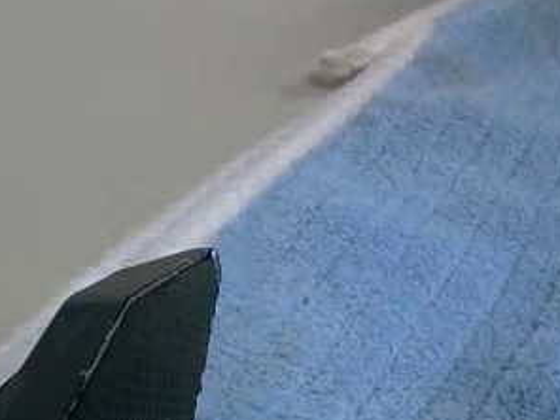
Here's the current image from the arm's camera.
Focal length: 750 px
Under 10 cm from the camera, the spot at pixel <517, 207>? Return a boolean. False
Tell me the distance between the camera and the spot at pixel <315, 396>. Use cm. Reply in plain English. Depth: 13.3 cm.
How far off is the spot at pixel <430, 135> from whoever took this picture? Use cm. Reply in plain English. About 19.0 cm.
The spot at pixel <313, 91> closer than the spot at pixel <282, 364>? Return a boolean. False
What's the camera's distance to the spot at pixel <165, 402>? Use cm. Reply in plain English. Roughly 8.6 cm.
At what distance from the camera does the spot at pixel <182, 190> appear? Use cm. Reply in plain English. 18.1 cm or so.
